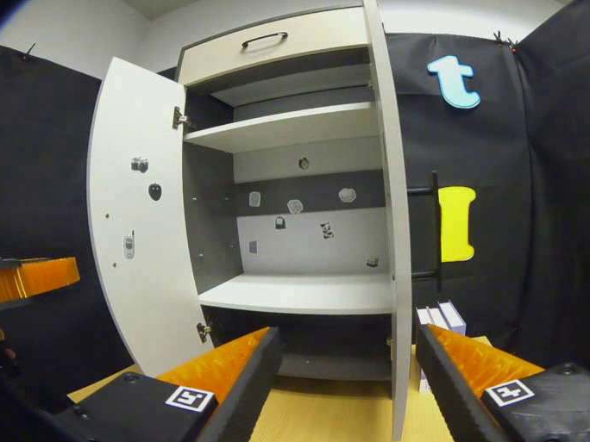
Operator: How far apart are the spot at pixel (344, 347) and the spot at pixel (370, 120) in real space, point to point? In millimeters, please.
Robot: Around 683 mm.
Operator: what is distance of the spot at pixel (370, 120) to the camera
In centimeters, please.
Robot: Around 60.5 cm.
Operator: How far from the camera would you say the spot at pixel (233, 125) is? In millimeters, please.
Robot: Around 616 mm.
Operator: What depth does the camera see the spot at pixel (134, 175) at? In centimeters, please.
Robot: Around 51.1 cm.
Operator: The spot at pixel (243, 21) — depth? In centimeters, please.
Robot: Around 116.1 cm.
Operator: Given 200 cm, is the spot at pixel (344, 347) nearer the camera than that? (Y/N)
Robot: Y.
